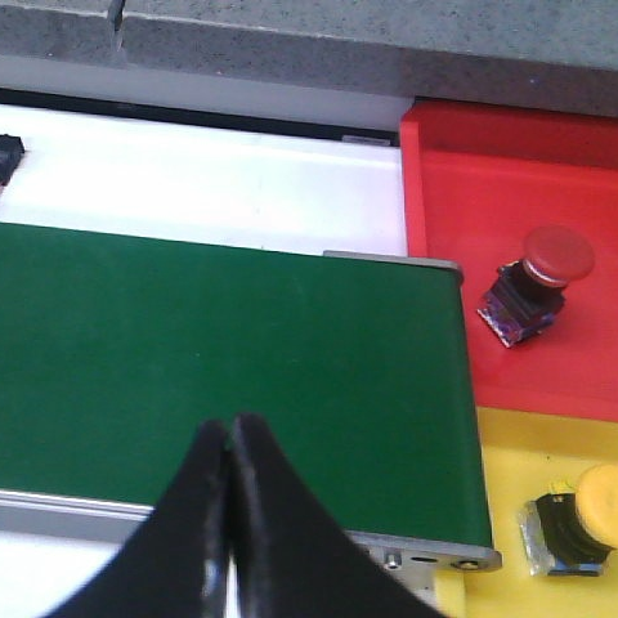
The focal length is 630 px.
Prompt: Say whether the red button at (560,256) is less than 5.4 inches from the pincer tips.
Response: No

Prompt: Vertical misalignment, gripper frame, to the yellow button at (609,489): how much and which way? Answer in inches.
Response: down: 4.1

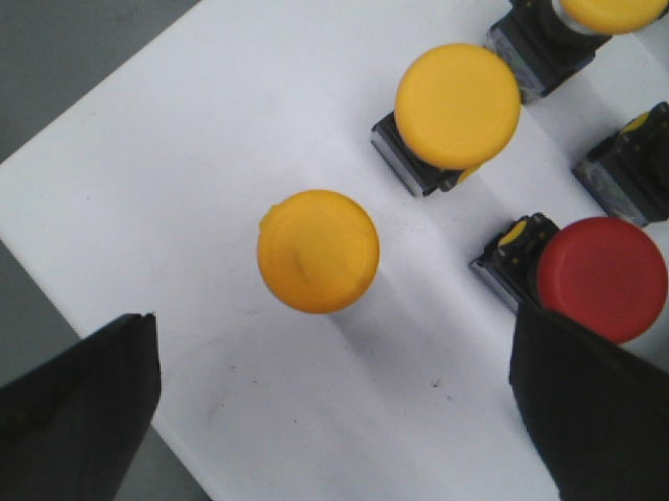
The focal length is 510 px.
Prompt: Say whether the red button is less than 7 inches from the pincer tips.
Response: Yes

